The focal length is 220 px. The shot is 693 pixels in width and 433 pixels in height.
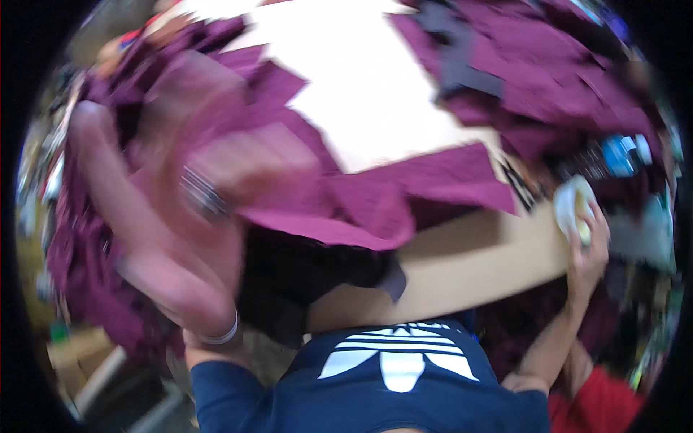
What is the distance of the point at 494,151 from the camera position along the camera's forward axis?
0.270m

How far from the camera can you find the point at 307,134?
253 mm

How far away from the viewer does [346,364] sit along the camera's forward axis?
7.85 inches

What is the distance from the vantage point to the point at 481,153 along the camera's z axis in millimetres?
267

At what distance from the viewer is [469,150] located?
0.268 metres

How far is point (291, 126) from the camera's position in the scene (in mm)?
250

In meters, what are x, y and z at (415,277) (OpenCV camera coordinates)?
(0.076, 0.063, 0.268)

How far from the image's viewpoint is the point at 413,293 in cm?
26.9

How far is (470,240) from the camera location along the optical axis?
267 millimetres

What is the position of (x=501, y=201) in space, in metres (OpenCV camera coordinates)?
(0.184, -0.032, 0.232)

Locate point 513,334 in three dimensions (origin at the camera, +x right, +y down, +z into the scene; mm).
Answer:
(515, 350, 518)

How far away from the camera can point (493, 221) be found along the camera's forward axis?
265 millimetres
